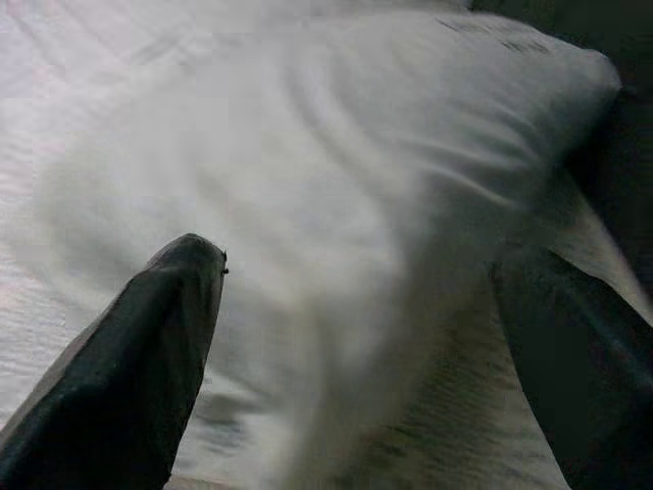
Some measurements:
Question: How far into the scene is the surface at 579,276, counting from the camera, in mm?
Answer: around 78 millimeters

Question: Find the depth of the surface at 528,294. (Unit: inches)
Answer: around 3 inches

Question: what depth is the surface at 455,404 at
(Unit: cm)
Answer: around 28 centimeters

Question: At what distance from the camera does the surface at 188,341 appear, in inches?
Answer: around 3 inches

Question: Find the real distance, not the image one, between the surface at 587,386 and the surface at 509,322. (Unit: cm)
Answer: around 3 centimeters

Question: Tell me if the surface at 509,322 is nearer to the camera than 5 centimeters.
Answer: no

